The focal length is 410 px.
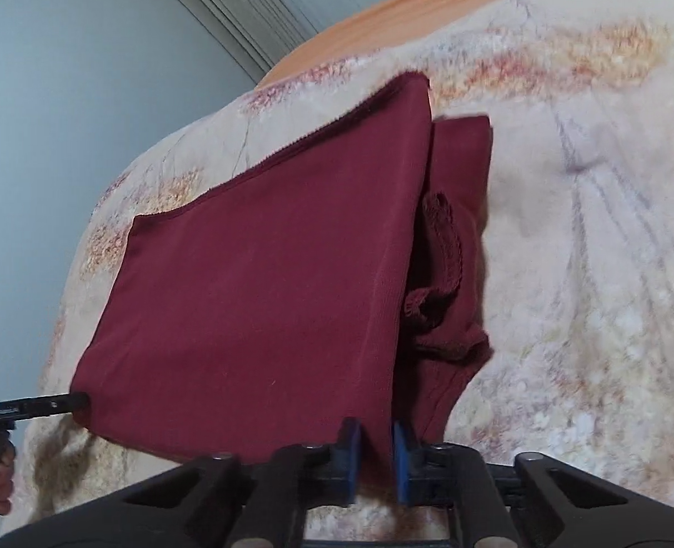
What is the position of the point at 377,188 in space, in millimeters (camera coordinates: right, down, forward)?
(24, -52, 246)

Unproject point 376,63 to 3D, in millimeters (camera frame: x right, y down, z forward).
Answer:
(37, -228, 405)

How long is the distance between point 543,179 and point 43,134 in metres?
1.852

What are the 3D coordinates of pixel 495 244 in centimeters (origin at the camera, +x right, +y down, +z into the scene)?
(8.8, -1.8, 22.0)

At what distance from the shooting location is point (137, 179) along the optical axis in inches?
25.30

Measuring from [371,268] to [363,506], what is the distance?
0.115 m

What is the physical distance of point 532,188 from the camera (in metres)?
0.219

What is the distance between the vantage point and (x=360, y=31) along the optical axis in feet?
3.205

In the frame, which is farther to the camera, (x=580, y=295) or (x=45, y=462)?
(x=45, y=462)

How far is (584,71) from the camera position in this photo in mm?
252

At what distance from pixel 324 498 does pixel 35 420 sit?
70.6 centimetres

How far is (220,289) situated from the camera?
0.932ft

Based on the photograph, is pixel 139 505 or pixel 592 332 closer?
pixel 139 505

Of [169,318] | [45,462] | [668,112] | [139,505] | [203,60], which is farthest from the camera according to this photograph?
[203,60]

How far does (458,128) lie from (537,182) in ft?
0.203

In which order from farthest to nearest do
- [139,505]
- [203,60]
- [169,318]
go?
[203,60]
[169,318]
[139,505]

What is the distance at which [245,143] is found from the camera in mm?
488

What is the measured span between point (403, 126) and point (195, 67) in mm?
2346

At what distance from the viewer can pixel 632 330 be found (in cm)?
14.2

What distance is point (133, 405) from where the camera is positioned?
290 mm

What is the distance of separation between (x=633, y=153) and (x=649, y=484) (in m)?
0.181

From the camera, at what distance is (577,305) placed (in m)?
0.167

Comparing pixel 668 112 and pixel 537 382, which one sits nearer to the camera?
pixel 537 382
